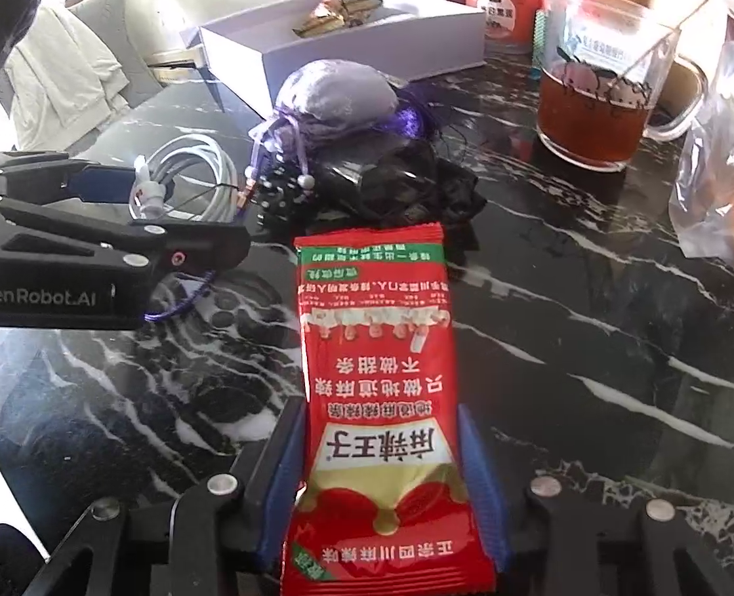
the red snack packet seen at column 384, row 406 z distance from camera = 12.1 cm
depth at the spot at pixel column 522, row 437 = 13.2 cm
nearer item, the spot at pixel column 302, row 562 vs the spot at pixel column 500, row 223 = the spot at pixel column 302, row 562
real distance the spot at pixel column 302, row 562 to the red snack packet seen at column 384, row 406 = 5.4 cm
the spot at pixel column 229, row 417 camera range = 14.7 cm
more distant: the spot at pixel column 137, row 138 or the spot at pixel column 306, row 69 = the spot at pixel column 137, row 138
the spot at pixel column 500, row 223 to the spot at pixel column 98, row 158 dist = 36.0 cm
